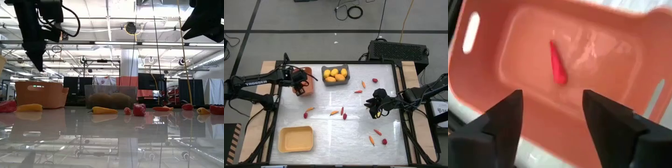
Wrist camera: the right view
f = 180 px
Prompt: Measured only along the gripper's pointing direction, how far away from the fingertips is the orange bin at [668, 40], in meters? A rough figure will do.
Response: approx. 0.04 m

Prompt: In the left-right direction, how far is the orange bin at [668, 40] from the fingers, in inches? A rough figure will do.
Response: right by 4 in

